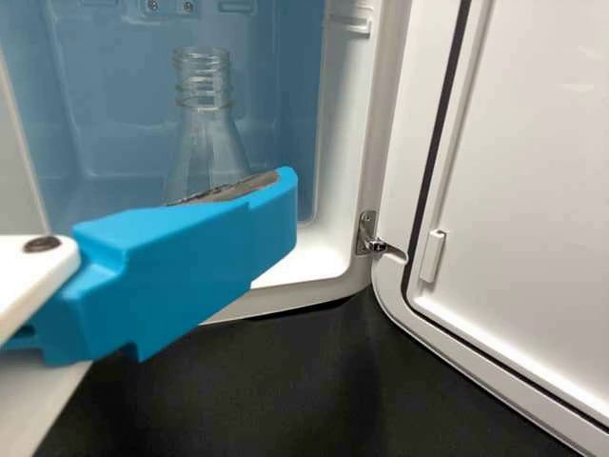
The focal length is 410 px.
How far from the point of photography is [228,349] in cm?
27.3

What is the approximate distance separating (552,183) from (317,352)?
16.6 centimetres

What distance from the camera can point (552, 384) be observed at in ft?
0.70

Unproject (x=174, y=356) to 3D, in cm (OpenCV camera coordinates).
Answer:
(-8.1, 8.2, 26.7)

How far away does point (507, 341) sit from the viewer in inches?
9.03

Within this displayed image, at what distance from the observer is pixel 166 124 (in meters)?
0.42

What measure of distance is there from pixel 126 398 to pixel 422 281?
189 mm

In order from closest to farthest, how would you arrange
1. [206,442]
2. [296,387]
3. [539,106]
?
[539,106] → [206,442] → [296,387]

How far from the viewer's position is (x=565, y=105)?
0.585 ft

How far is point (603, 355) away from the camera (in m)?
0.19

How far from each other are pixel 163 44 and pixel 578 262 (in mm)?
366

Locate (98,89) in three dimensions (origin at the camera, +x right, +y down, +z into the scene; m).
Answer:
(-0.188, -0.129, 0.389)

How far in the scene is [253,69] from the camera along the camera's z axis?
16.20 inches

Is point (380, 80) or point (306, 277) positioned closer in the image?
point (380, 80)

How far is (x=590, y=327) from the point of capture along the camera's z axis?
19.5cm

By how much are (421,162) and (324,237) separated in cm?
12.2

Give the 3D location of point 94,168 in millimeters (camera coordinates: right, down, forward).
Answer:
(-211, -62, 428)

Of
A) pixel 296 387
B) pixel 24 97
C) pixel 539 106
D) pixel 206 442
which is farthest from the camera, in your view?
pixel 24 97

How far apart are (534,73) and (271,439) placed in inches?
8.57

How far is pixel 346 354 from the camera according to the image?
0.27 metres

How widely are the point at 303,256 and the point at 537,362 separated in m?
0.17

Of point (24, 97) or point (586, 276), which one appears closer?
point (586, 276)

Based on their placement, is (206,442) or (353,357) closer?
(206,442)
